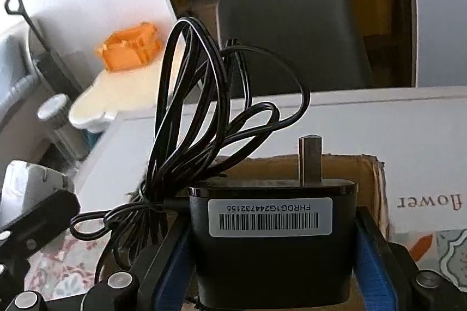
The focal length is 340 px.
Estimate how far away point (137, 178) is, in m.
0.56
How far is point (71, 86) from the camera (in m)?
1.71
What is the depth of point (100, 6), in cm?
156.0
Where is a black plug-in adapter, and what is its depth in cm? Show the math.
Pixel: (269, 243)
Edge pixels: (192, 227), (354, 218)
Span in the image = √((354 - 192)² + (227 - 218)²) = 162 px
Physical span ≈ 4.9 cm
Distance = focal length · physical span / span in the image = 340 · 4.9 / 162 = 10.3 cm
